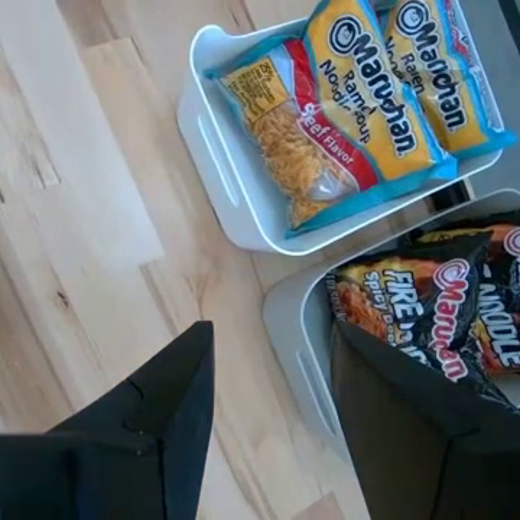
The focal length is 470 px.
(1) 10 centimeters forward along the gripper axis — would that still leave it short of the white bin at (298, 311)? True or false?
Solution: True.
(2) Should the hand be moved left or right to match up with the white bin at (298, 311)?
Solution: Right, I think.
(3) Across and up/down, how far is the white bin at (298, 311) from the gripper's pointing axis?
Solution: Shift 2.8 centimeters to the right and 6.6 centimeters down.
